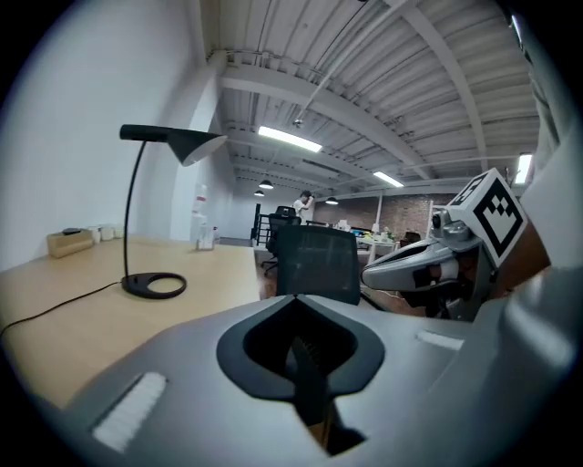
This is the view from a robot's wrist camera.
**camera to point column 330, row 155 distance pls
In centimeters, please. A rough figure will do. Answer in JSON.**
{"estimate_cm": 377}

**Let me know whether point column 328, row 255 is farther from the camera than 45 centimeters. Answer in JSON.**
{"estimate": true}

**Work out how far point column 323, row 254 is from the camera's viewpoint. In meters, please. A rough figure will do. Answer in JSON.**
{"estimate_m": 0.73}

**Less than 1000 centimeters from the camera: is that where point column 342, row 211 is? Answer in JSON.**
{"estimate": true}

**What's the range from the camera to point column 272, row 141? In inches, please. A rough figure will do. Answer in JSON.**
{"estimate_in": 126}

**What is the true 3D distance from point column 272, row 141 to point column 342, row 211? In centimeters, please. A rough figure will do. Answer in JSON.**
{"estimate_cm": 379}

